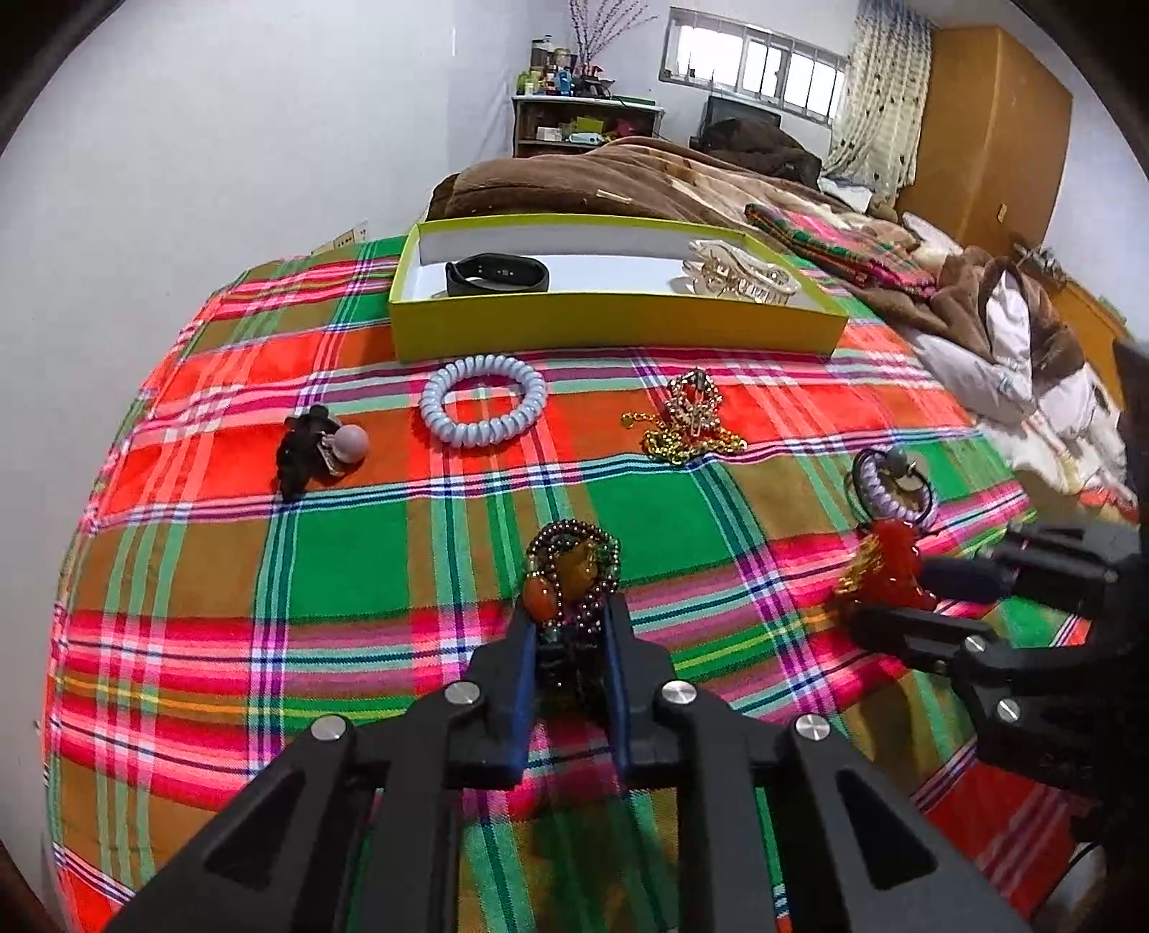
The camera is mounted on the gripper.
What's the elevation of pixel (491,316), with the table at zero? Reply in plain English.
Relative to the table, the height of pixel (491,316) is 0.9 inches.
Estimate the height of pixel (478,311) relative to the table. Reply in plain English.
Measured up from the table, pixel (478,311) is at 1.0 inches.
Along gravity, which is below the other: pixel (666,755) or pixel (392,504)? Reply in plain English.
The one that's lower is pixel (392,504).
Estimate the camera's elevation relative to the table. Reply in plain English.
The lens's height over the table is 4.8 inches.
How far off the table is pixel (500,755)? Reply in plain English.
Measured up from the table, pixel (500,755) is at 1.6 inches.
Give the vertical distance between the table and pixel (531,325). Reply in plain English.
Relative to the table, the height of pixel (531,325) is 0.6 inches.
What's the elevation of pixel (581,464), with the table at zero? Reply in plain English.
Relative to the table, the height of pixel (581,464) is 0.0 inches.
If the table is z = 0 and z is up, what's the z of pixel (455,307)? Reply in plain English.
Measured up from the table, pixel (455,307) is at 1.1 inches.
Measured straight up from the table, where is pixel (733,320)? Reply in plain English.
Pixel (733,320) is 0.8 inches above the table.
